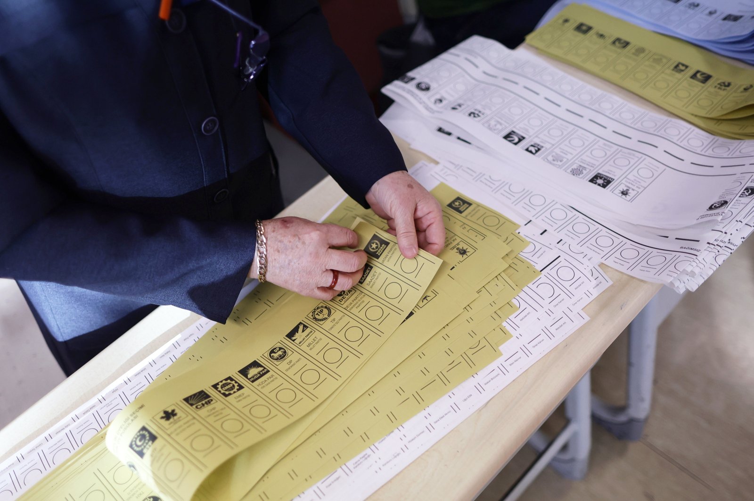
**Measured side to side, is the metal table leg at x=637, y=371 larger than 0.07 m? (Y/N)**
N

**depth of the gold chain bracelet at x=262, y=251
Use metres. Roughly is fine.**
0.70 m

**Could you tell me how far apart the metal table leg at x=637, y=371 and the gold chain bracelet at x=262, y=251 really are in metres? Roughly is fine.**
0.64 m

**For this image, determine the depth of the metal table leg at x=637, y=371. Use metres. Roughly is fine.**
1.06 m

